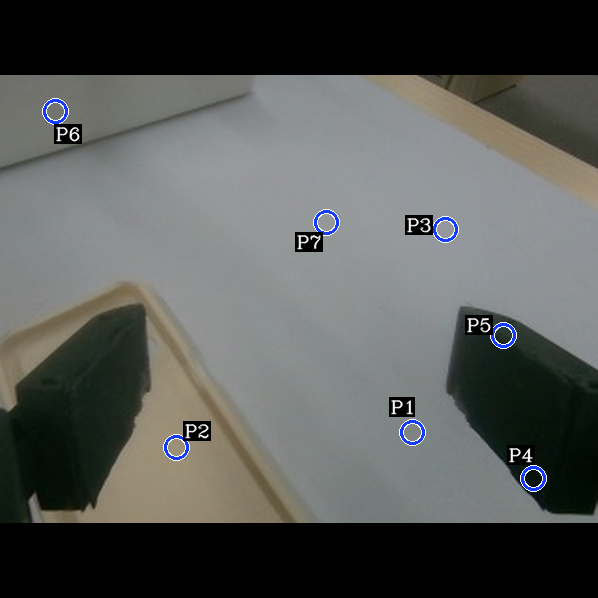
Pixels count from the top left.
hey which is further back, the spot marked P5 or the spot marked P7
The spot marked P7

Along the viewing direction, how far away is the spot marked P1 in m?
0.196 m

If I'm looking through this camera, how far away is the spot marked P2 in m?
0.176 m

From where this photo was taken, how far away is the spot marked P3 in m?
0.287 m

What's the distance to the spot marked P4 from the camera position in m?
0.077 m

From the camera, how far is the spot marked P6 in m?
0.267 m

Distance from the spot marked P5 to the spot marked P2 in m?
0.144 m

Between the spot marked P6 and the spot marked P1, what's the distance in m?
0.304 m

